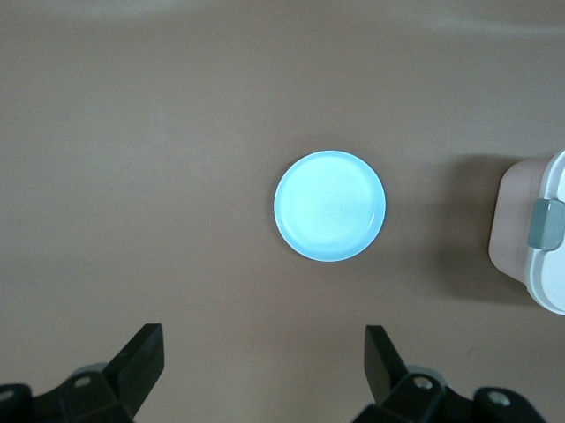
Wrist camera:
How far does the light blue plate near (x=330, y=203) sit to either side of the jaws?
To be in line with the light blue plate near (x=330, y=203), the fingertips should slide 8.7 cm to the right.
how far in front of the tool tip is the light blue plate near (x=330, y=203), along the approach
The axial distance from the jaws to the light blue plate near (x=330, y=203) is 42.7 cm.
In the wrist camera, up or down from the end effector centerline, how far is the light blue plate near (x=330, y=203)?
In the end effector frame, the vertical misalignment between the approach axis and the light blue plate near (x=330, y=203) is 4.6 cm up.
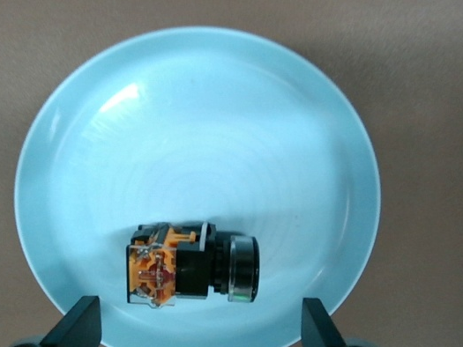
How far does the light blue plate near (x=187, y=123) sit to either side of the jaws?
To be in line with the light blue plate near (x=187, y=123), the fingertips should slide 0.8 cm to the left.
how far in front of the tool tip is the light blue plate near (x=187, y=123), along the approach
The axial distance from the jaws to the light blue plate near (x=187, y=123) is 2.2 cm.
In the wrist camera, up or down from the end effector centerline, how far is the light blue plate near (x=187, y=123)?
In the end effector frame, the vertical misalignment between the approach axis and the light blue plate near (x=187, y=123) is 9.4 cm up.
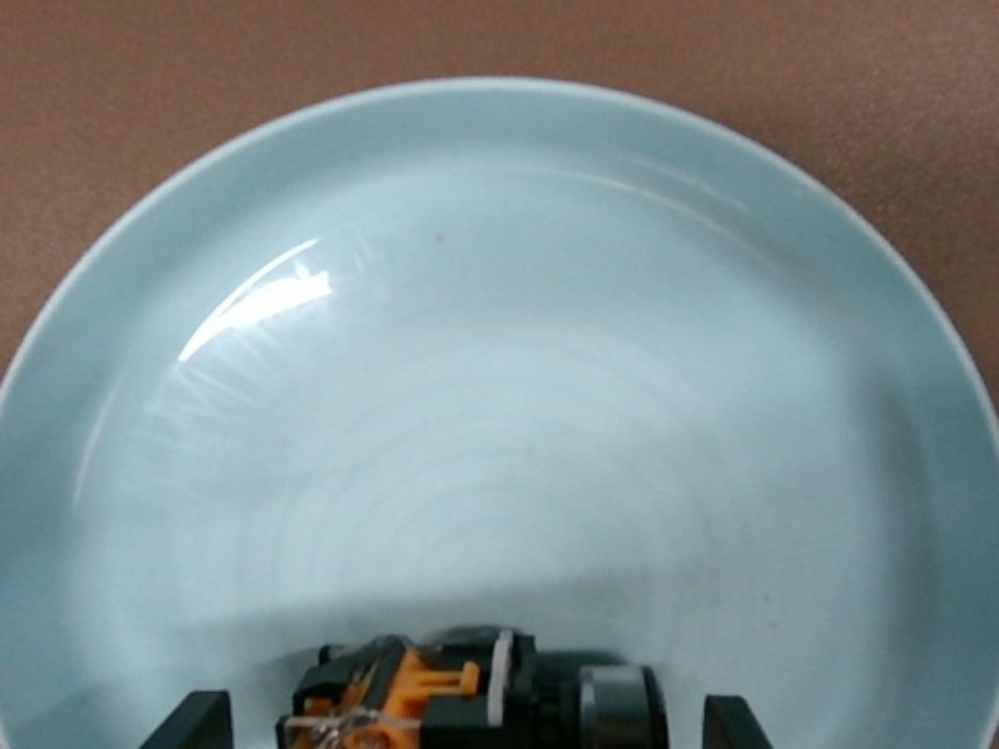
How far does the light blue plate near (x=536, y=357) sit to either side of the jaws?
To be in line with the light blue plate near (x=536, y=357), the fingertips should slide 1.4 cm to the right.
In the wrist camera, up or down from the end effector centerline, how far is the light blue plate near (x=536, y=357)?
In the end effector frame, the vertical misalignment between the approach axis and the light blue plate near (x=536, y=357) is 7.8 cm up.
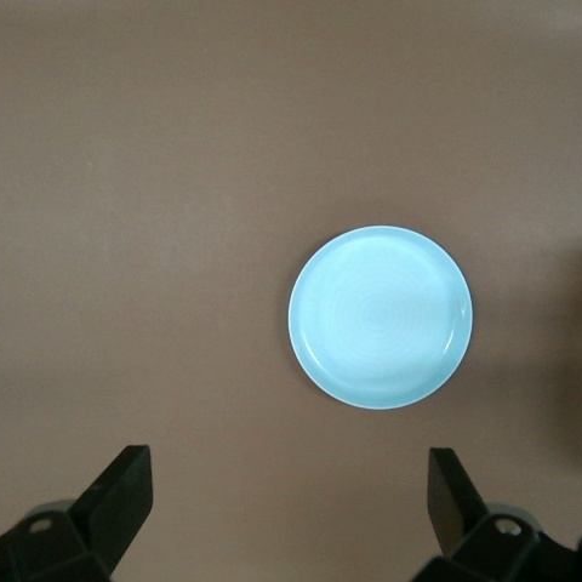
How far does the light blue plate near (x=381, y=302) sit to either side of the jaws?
To be in line with the light blue plate near (x=381, y=302), the fingertips should slide 7.4 cm to the right.
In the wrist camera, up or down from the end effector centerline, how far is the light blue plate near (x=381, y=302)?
In the end effector frame, the vertical misalignment between the approach axis and the light blue plate near (x=381, y=302) is 2.7 cm up.
